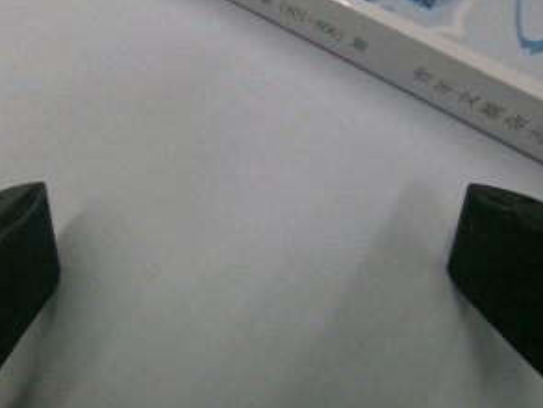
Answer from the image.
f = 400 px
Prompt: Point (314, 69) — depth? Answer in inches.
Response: 4.7 in

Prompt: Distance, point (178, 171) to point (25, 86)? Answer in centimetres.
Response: 5.4 cm

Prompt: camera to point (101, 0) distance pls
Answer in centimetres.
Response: 12.3 cm

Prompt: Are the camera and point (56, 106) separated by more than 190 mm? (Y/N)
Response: N

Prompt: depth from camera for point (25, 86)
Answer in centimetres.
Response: 10.8 cm

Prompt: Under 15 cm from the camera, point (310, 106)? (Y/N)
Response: Y

